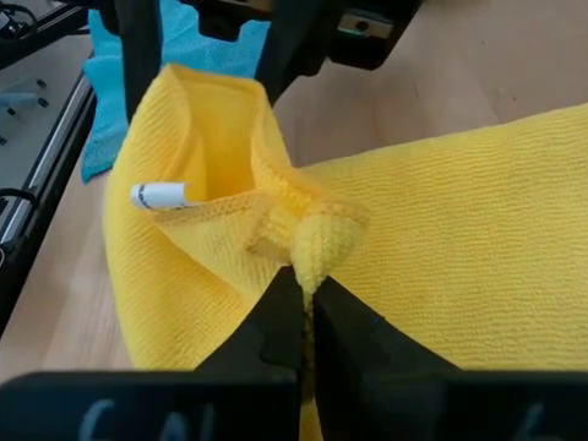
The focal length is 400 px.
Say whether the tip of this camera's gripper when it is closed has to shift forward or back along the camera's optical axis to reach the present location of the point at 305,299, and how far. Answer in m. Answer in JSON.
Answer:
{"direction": "back", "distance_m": 0.024}

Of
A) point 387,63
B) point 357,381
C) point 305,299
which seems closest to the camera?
point 357,381

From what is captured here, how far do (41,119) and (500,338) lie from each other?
10.603ft

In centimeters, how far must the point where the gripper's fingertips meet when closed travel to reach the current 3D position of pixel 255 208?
2.6

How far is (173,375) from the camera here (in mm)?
34

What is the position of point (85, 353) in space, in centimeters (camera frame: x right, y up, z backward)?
(-10.4, -6.6, -19.1)

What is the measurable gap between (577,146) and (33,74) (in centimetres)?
405.1

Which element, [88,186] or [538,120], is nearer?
[538,120]

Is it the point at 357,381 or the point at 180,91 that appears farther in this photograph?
the point at 180,91

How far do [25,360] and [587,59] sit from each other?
12.19 inches

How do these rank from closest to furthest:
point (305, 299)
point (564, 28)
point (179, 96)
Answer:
point (305, 299) → point (179, 96) → point (564, 28)

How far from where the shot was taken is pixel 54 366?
193 mm

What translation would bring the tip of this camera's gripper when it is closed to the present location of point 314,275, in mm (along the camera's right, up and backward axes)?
(1, 5, 15)

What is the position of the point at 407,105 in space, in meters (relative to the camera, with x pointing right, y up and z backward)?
(0.057, 0.058, -0.203)

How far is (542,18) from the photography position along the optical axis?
201 mm

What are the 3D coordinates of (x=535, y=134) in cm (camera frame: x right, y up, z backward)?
(9.4, 3.4, -15.9)

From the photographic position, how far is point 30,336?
213mm

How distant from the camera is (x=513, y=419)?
0.119 feet

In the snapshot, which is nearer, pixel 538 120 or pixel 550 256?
pixel 550 256

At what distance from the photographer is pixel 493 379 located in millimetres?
35

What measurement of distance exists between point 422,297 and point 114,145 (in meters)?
0.246

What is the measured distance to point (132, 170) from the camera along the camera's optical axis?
12.2cm

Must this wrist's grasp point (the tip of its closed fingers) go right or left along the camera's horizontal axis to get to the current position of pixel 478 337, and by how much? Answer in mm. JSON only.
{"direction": "right", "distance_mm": 56}

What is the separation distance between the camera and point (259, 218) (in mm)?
110

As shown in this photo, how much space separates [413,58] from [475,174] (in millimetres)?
95

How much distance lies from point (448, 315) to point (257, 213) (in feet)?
0.260

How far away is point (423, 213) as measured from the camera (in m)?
0.161
